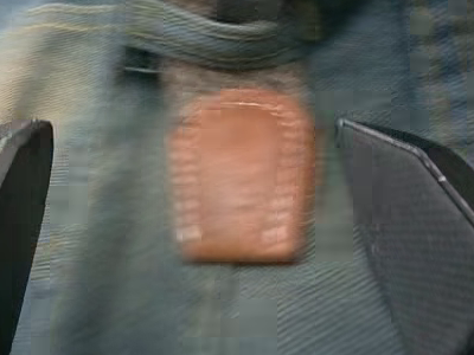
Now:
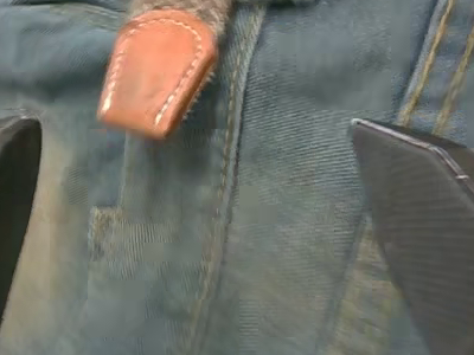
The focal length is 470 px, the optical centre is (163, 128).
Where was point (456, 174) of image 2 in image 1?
on the gripper
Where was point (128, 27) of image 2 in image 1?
moved
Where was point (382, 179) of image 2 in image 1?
on the gripper
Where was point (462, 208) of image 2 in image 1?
on the gripper
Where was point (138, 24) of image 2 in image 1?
moved
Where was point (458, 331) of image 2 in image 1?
on the gripper
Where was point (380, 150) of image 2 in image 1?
on the gripper
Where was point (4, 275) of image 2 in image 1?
on the gripper
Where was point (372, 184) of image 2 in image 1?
on the gripper
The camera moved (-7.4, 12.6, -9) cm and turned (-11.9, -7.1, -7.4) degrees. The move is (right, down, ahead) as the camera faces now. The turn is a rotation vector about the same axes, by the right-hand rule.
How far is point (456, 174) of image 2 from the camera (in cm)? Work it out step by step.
In image 1: it moves with the camera, so can't triangulate
Depth by eye ≈ 6.3 cm
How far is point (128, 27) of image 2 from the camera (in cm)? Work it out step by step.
In image 1: it moved, so can't triangulate
Depth by eye ≈ 12.8 cm
